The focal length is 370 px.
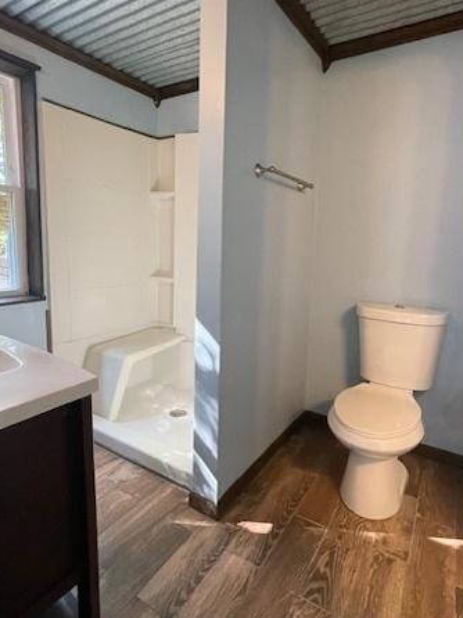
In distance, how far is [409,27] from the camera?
1818 mm

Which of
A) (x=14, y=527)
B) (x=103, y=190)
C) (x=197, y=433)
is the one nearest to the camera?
(x=14, y=527)

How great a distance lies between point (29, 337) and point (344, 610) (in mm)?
1996

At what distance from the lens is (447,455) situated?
204cm

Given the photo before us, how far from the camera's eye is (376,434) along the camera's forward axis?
1.49 m

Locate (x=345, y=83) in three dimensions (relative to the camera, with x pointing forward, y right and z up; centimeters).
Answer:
(207, 66, 131)

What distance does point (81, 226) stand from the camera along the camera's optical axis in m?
2.41

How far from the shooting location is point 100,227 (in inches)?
99.5

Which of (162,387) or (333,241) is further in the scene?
(162,387)

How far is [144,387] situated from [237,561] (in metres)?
1.52

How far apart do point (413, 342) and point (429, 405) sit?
49 cm

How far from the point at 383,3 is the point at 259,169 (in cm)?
102

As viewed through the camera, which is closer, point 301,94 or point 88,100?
point 301,94

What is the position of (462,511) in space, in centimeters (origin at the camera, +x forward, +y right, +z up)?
(168, 106, -93)

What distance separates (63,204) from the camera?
2.28 metres

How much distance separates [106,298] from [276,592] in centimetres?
201

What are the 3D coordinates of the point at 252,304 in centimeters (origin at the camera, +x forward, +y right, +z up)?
(171, 10, 3)

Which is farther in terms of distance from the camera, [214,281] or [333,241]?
[333,241]

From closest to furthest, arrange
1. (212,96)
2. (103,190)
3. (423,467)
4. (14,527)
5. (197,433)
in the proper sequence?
(14,527)
(212,96)
(197,433)
(423,467)
(103,190)

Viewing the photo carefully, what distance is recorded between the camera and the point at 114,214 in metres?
2.61

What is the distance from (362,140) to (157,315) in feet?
6.48

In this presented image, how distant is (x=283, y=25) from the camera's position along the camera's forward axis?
1.65 metres

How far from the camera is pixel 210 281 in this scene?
4.83 ft
